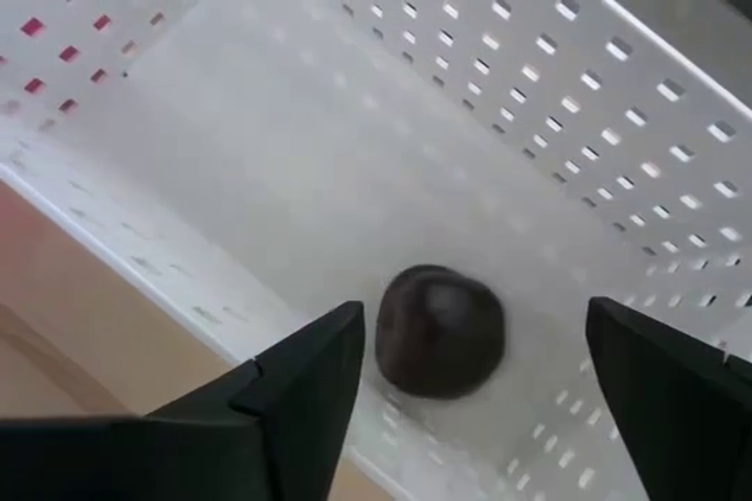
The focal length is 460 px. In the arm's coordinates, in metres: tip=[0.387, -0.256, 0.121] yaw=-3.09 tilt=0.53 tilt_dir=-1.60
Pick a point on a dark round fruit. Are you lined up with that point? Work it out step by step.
Dark round fruit: at (439, 331)
Spot straight below the gripper: (457, 324)
Offset right in the image ≈ -0.008 m
Offset up in the image ≈ -0.004 m
Image right, in the arm's axes = (cos(yaw), sin(yaw)) = (cos(-3.09), sin(-3.09)) = (-0.999, -0.052)
Image up, in the arm's axes = (-sin(yaw), cos(yaw)) = (0.052, -0.999)
Move = offset right × image right + offset up × image up = -0.008 × (-0.999, -0.052) + (-0.004) × (0.052, -0.999) = (0.008, 0.004) m
Goal = tip + move = (0.387, -0.256) + (0.008, 0.004) = (0.395, -0.252) m
Distance to move = √(0.008² + 0.004²) = 0.009 m
Lined up (within 0.02 m)? 0.009 < 0.02, so yes
